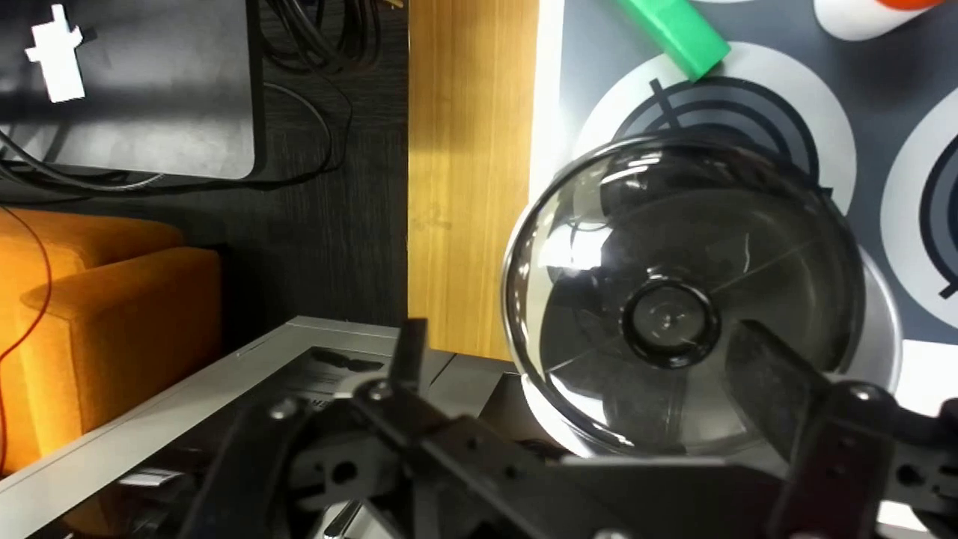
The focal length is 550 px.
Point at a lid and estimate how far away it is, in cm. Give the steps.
Pixel: (683, 236)
Edge pixels: (547, 399), (810, 180)
Apparent span = √((810 - 547)² + (399 - 180)²) = 342 px
True span ≈ 11.5 cm
Distance = focal length × true span / apparent span = 550 × 11.5 / 342 = 18.5 cm
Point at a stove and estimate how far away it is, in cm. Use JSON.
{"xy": [846, 105], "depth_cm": 22.0}
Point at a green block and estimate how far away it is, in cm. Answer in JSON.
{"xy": [690, 42], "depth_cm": 20.7}
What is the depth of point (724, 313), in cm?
17.0
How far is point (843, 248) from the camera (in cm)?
17.1
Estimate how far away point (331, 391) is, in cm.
120.7
